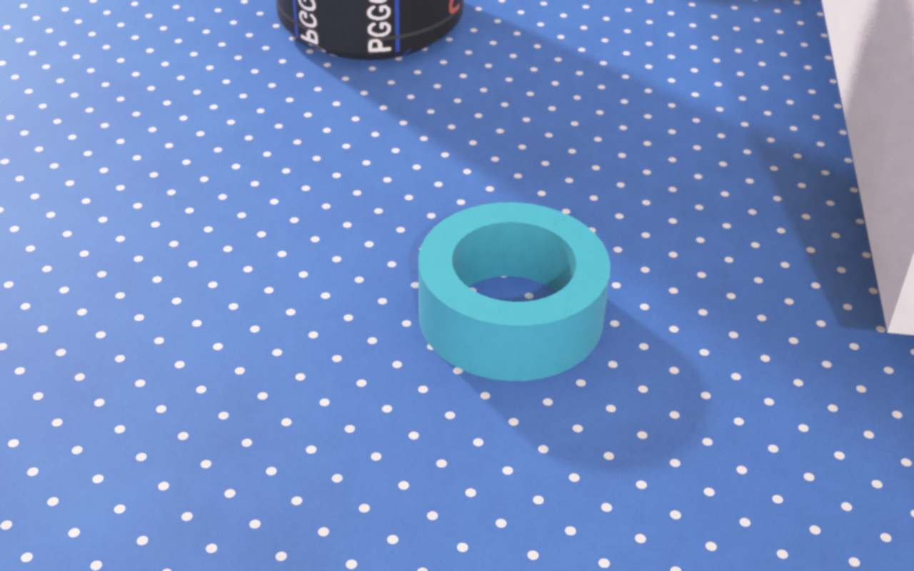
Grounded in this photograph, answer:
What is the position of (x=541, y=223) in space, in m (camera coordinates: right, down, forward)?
(0.023, -0.017, 0.334)

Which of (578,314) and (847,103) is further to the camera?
(847,103)

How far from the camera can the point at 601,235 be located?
361 mm

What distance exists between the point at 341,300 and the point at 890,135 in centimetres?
14.8

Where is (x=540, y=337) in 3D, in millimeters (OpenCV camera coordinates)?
(21, 13, 307)

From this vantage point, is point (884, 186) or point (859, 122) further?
point (859, 122)

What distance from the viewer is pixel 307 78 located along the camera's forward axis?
422 mm

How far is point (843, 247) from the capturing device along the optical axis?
1.177ft

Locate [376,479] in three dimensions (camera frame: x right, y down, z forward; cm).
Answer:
(-1.9, 4.5, 29.1)

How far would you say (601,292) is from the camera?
1.028 feet

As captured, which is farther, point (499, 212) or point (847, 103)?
point (847, 103)

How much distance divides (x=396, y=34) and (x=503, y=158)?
0.212 feet

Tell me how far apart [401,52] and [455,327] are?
148 mm

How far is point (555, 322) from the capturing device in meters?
0.306

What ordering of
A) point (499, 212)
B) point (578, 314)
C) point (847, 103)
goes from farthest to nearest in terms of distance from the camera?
point (847, 103) → point (499, 212) → point (578, 314)

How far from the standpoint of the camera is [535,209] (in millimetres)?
338

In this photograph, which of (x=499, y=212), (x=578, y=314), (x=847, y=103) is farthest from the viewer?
(x=847, y=103)

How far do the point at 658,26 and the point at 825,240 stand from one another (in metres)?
0.126

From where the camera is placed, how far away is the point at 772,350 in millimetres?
326

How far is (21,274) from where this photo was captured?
34.4 cm

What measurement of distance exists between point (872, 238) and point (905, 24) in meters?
0.055

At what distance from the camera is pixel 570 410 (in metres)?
0.309

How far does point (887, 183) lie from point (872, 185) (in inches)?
0.61
